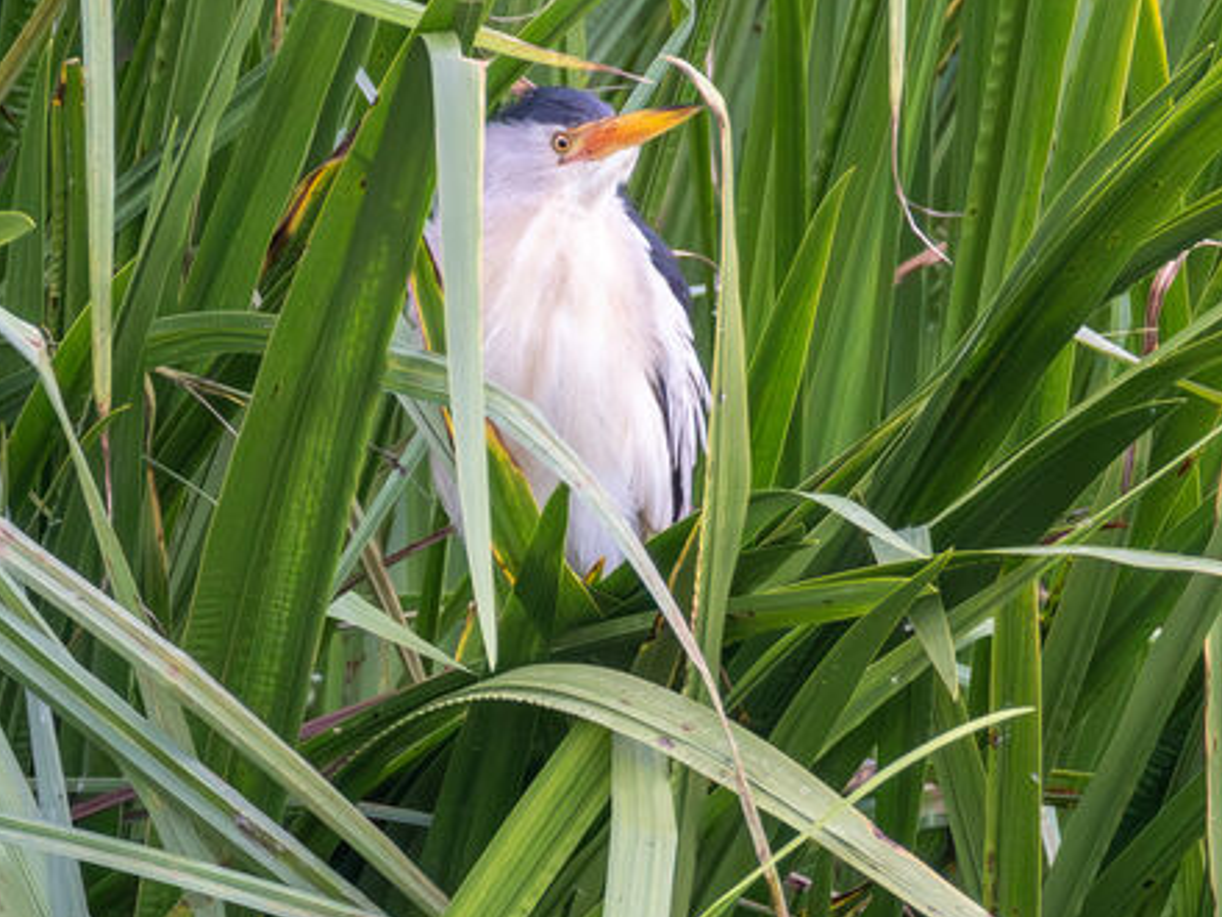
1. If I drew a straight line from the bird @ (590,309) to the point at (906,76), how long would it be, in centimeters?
about 28.6 cm
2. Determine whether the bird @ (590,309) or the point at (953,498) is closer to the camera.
the point at (953,498)
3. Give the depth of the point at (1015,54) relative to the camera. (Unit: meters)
about 0.861 m
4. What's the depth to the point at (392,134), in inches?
about 29.6 in
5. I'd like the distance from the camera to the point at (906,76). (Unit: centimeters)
about 91.0 cm
